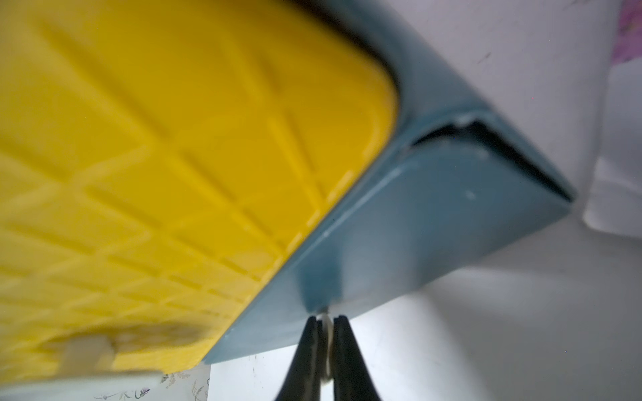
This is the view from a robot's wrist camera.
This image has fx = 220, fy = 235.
Query: How far away from the viewer does the surface at (182, 354) sit, in mm? A rough figure will do.
Result: 110
Query: please estimate depth for the surface at (566, 256)
Use mm. A rough figure will do.
Result: 66
Query: How far away from the viewer does the surface at (574, 347) sit, in mm? A rough figure will do.
Result: 62
Query: Estimate how far from the lens the surface at (586, 54) is. Use mm. A rough figure will do.
Result: 66
